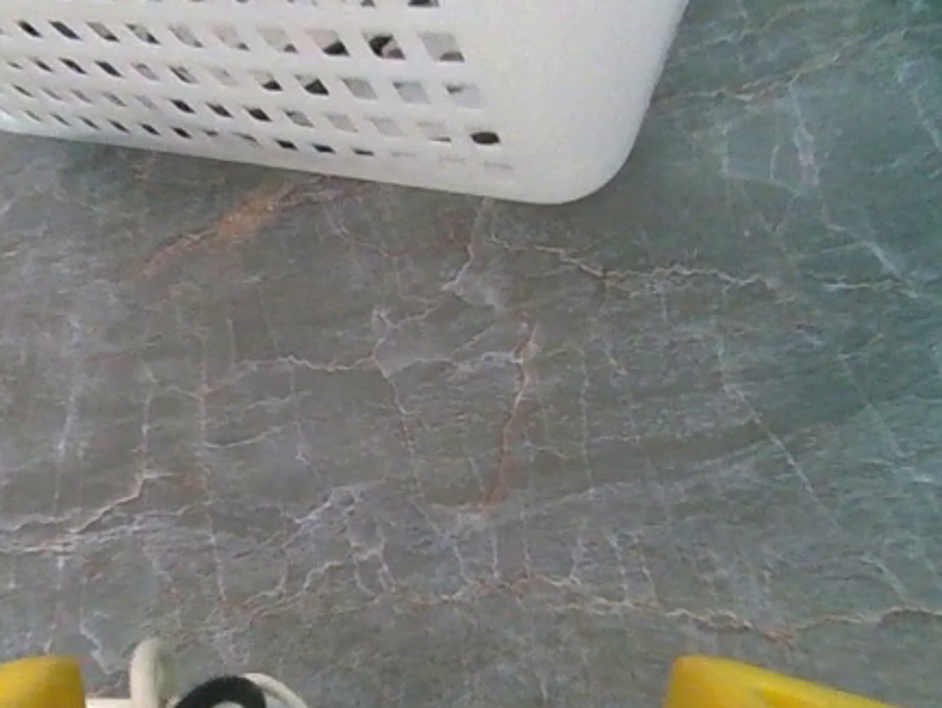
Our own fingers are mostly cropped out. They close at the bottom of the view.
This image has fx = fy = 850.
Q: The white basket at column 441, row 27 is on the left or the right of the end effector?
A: right
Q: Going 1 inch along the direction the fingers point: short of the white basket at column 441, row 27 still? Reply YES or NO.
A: YES
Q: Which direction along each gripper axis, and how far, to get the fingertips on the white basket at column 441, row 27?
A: right by 10 mm; up by 65 mm; forward by 67 mm
